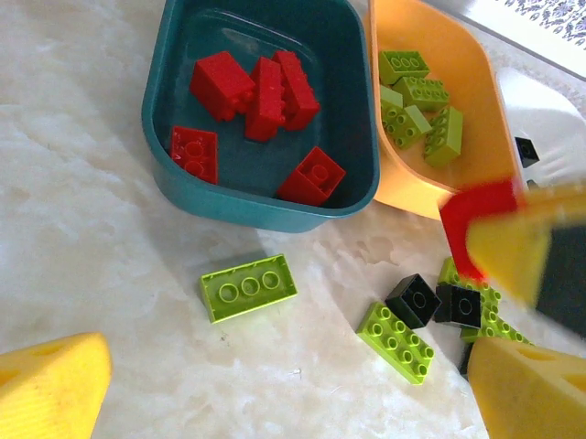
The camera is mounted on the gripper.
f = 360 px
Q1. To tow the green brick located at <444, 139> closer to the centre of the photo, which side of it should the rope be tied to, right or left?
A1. left

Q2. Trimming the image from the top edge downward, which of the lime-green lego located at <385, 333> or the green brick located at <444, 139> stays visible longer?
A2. the lime-green lego

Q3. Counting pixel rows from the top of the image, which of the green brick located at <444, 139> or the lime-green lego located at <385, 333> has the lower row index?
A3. the green brick

